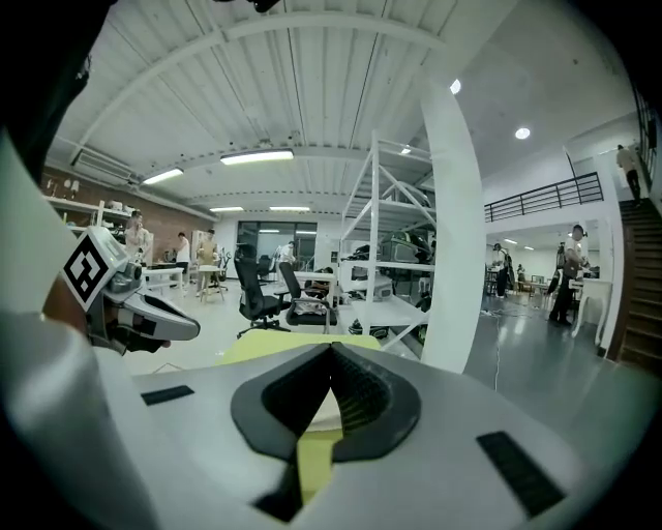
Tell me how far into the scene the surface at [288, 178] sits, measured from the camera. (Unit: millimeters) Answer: approximately 3341 millimeters
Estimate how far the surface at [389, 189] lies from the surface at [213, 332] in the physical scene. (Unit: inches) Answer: approximately 101.1 inches
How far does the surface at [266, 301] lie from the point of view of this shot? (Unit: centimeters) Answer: approximately 179.5 centimeters
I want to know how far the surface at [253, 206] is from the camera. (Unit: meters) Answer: approximately 4.399 meters
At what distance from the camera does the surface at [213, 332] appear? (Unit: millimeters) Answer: approximately 1675 millimeters
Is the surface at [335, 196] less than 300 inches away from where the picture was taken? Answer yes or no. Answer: yes
